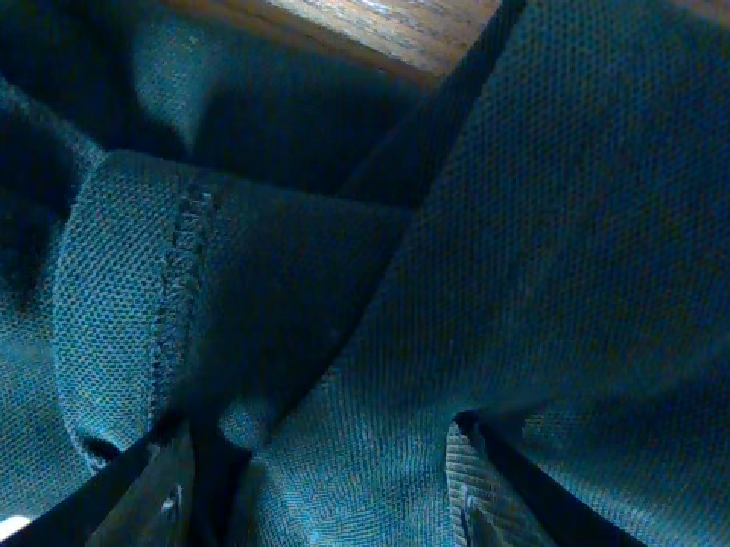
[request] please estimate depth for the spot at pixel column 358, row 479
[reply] The depth is 0.097 metres.
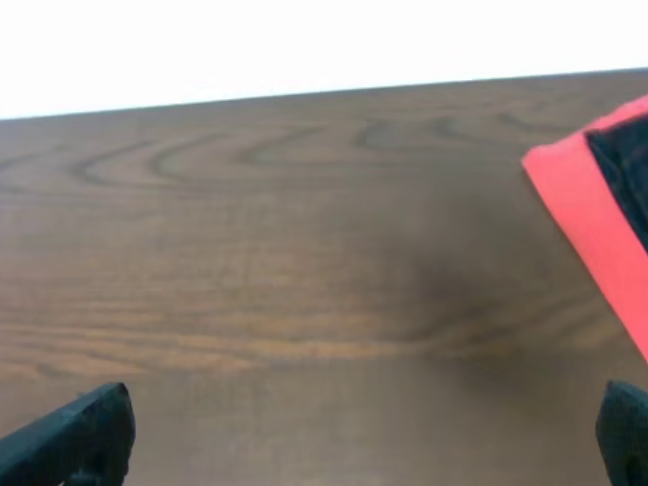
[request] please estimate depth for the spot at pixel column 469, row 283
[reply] The depth is 0.421 metres.
